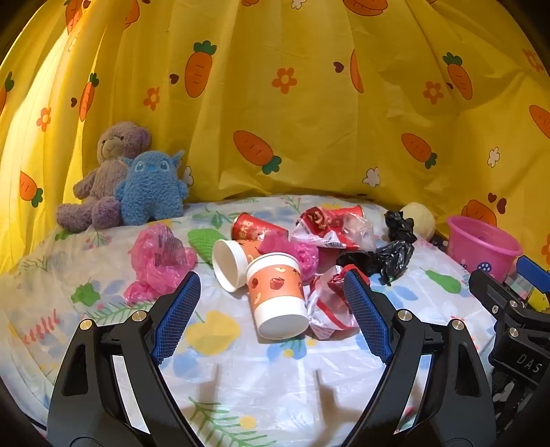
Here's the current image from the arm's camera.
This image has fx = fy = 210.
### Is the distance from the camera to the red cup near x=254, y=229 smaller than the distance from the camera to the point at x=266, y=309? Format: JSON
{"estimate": false}

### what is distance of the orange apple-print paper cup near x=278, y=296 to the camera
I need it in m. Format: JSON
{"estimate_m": 0.197}

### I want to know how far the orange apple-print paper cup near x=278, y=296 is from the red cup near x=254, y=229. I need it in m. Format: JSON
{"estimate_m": 0.158}

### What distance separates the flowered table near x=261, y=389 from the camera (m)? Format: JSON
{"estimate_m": 0.145}

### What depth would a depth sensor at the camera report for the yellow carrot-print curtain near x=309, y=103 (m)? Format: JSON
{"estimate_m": 0.489}

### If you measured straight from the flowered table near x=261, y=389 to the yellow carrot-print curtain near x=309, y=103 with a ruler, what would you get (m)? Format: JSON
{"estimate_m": 0.585}

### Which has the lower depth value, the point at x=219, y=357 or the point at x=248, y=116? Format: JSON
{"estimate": "point at x=219, y=357"}

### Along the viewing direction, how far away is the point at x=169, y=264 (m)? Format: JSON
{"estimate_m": 0.262}

